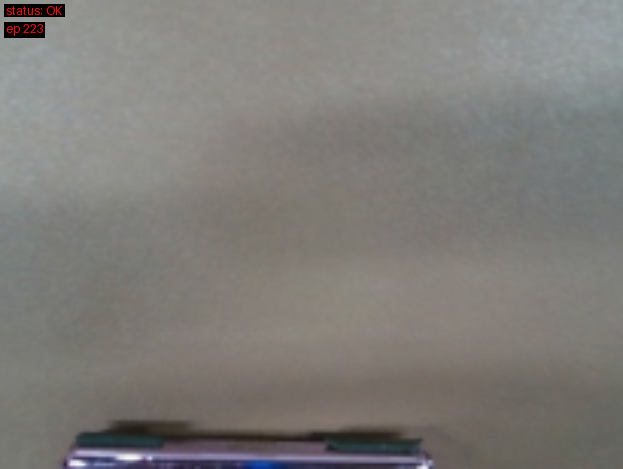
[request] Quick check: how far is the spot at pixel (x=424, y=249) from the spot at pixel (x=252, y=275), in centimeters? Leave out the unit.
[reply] 3.4
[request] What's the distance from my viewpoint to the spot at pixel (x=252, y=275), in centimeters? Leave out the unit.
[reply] 13.2
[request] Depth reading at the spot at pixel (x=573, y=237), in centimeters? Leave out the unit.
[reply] 13.3
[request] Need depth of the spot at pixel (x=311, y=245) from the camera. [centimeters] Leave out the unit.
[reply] 13.2
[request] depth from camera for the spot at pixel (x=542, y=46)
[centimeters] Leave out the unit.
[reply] 12.8
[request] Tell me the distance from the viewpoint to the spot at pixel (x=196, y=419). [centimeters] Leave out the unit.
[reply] 13.6
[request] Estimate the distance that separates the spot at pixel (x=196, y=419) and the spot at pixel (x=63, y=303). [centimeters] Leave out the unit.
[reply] 3.6
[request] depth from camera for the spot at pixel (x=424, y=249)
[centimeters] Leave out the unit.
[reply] 13.2
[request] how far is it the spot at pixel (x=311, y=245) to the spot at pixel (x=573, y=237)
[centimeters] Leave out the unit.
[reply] 5.1
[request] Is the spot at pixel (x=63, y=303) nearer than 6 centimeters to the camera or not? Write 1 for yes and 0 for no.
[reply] 0
